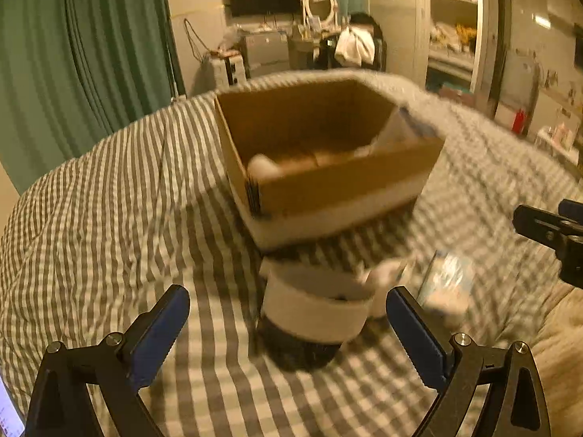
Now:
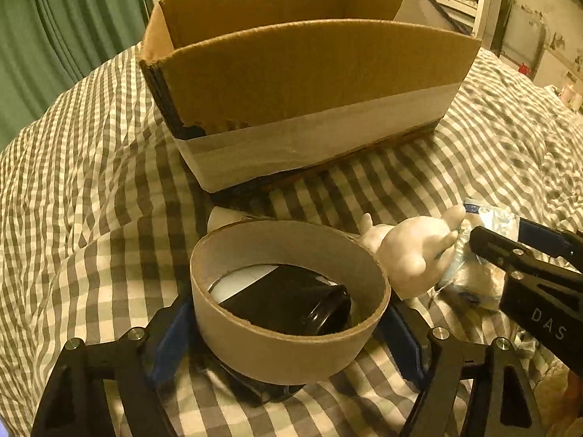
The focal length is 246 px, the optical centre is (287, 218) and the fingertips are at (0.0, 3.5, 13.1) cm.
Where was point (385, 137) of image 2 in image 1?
[377, 214]
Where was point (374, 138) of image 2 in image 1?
[369, 215]
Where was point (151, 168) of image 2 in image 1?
[216, 230]
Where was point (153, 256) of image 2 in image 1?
[225, 285]
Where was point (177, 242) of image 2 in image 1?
[239, 276]
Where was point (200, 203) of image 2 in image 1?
[251, 254]
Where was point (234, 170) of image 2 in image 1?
[282, 238]
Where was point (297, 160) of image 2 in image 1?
[318, 233]
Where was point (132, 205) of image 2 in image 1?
[205, 254]
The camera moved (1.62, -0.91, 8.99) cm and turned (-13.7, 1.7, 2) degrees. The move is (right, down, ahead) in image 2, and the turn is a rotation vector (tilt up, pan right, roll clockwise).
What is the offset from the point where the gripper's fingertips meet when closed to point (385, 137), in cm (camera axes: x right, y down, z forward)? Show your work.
Same point in image 1: (377, 214)
Lens distortion: too large to triangulate
Depth by eye ≈ 16.0 cm
Right of the camera ≈ 7.1 cm
Down from the camera ≈ -5.8 cm
Offset = (right, down, depth) - fingertips = (7.1, -5.8, 16.0) - (0.0, 3.5, 13.1) = (7.1, -9.3, 2.9) cm
Would the fingertips close on that exact spot? no
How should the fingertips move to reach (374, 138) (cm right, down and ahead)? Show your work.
Same point in image 1: (369, 215)
Lens distortion: too large to triangulate
Depth by eye ≈ 15.2 cm
Right of the camera ≈ 5.9 cm
Down from the camera ≈ -5.4 cm
Offset = (right, down, depth) - fingertips = (5.9, -5.4, 15.2) - (0.0, 3.5, 13.1) = (5.9, -8.9, 2.1) cm
Would the fingertips close on that exact spot? no
